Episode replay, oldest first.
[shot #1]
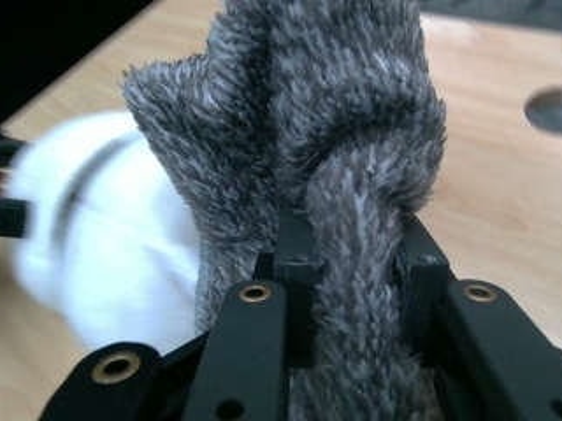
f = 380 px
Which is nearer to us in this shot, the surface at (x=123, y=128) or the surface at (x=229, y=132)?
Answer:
surface at (x=229, y=132)
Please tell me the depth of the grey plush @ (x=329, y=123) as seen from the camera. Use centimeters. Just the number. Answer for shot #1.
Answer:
8.5
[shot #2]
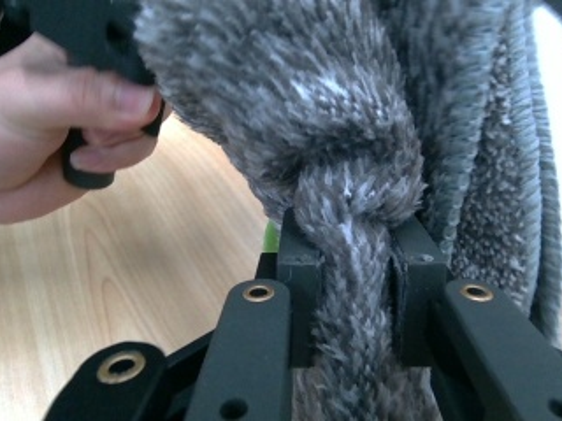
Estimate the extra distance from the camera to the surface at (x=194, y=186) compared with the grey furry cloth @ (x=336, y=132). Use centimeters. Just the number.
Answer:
22.6
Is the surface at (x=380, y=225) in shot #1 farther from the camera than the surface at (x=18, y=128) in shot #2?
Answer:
No.
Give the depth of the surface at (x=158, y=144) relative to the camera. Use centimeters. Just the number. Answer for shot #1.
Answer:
10.5
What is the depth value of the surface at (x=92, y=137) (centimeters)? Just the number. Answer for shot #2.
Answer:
16.6
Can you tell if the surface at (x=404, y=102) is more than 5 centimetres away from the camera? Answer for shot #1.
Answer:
Yes.
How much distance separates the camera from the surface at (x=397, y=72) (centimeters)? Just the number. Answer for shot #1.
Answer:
8.0
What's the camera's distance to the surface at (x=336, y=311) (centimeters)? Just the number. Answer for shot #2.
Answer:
7.7
